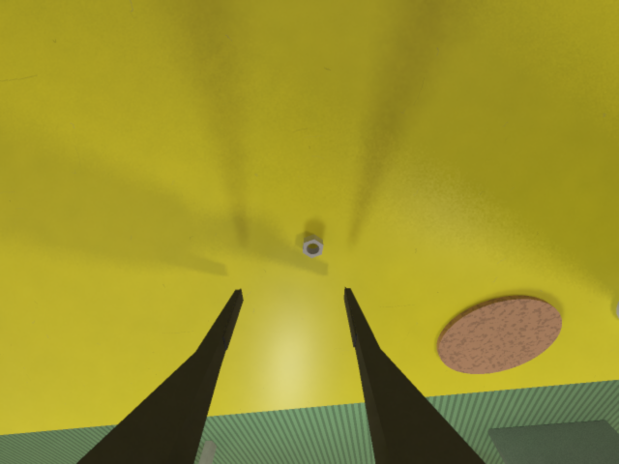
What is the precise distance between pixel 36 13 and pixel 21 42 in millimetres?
16

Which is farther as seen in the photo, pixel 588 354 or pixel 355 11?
pixel 588 354

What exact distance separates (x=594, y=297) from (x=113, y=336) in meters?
0.40

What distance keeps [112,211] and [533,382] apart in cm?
40.4

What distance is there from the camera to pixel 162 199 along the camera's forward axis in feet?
0.47

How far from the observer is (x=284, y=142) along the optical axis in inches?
5.00

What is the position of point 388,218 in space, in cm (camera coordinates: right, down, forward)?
(5.1, -0.8, 14.9)

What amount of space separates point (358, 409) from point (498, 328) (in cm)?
182.9

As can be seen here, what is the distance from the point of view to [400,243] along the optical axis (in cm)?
15.8

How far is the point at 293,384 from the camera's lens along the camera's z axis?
9.49 inches

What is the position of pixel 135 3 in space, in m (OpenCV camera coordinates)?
(-0.074, -0.098, 0.100)

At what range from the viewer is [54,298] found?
0.18 metres

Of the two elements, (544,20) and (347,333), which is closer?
(544,20)

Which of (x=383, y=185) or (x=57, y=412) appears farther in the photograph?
(x=57, y=412)

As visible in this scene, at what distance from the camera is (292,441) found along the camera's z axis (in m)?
1.85

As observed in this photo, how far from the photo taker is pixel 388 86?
0.11 metres

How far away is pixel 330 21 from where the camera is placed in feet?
0.34
